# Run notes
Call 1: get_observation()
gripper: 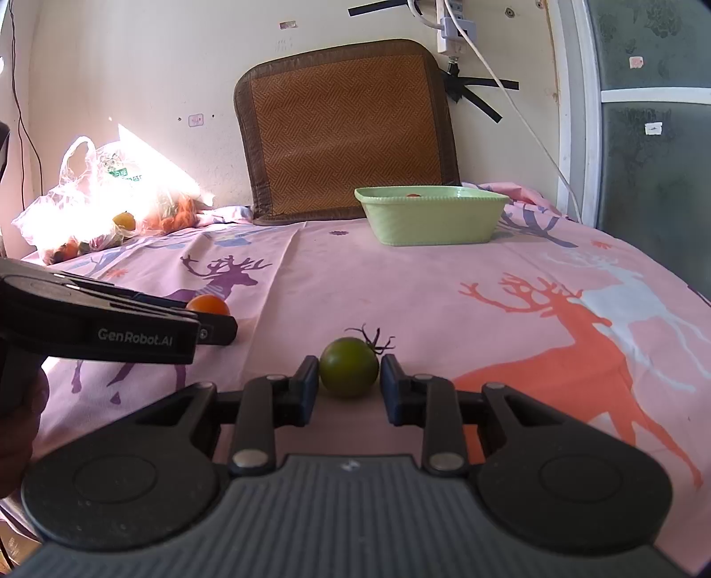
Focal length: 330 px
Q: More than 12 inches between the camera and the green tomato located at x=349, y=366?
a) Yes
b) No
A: b)
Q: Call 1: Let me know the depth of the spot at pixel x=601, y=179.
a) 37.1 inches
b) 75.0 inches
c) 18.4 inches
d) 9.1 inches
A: c)
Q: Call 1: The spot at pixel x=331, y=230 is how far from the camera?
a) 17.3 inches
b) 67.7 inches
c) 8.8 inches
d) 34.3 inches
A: a)
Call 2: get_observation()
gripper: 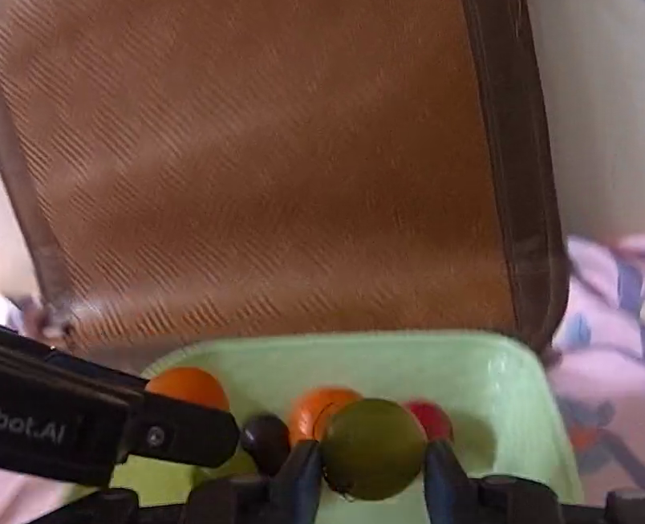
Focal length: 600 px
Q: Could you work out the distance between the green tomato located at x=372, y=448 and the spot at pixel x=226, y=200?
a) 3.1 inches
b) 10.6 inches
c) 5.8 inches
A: b)
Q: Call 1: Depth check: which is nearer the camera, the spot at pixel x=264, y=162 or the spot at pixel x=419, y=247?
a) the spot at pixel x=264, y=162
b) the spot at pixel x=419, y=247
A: b)
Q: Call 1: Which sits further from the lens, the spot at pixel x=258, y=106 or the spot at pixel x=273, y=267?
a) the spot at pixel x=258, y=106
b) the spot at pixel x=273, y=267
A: a)
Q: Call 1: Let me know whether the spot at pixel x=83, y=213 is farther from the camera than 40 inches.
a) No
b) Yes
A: a)
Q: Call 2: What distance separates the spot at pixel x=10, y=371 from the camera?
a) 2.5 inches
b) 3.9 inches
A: b)
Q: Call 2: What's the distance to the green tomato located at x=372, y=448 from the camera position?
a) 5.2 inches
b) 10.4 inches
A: a)
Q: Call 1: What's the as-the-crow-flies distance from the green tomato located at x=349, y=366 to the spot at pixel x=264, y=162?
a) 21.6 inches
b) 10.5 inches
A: a)
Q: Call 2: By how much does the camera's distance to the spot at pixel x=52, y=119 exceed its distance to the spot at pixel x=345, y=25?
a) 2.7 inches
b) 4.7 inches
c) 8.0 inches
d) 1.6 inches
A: a)
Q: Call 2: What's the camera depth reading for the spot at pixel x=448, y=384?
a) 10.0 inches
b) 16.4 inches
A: a)
